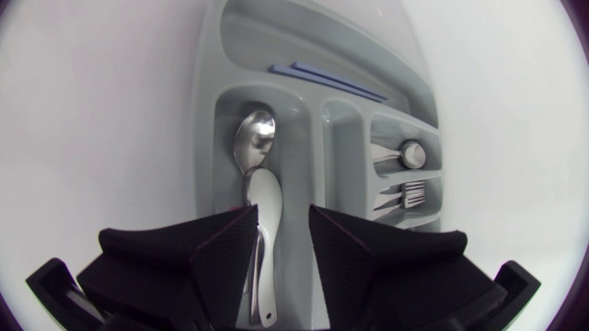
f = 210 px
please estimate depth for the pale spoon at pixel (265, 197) ~133 millimetres.
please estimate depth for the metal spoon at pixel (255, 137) ~130 millimetres.
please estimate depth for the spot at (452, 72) ~437 millimetres.
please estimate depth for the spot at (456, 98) ~440 millimetres.
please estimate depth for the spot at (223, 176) ~128 millimetres.
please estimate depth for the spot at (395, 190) ~254 millimetres.
